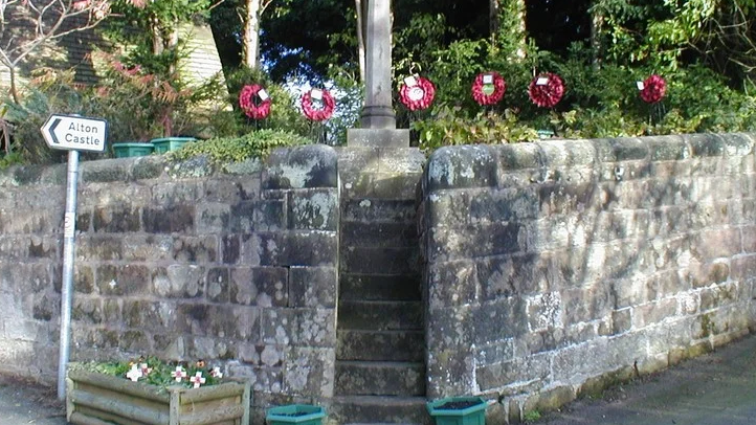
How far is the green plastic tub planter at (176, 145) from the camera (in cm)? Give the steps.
Opposite edges: (153, 146), (196, 141)
Real size ≈ 37.8 cm
Apparent size = √((196 − 153)² + (146 − 141)²) = 43 px
Focal length ≈ 900 px
Distance = focal length × real size / apparent size = 900 × 37.8 / 43 = 791.2 cm
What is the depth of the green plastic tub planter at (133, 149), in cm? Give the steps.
Opposite edges: (112, 150), (154, 149)
Real size ≈ 38.1 cm
Apparent size = √((154 − 112)² + (150 − 149)²) = 42 px
Distance = focal length × real size / apparent size = 900 × 38.1 / 42 = 816.4 cm
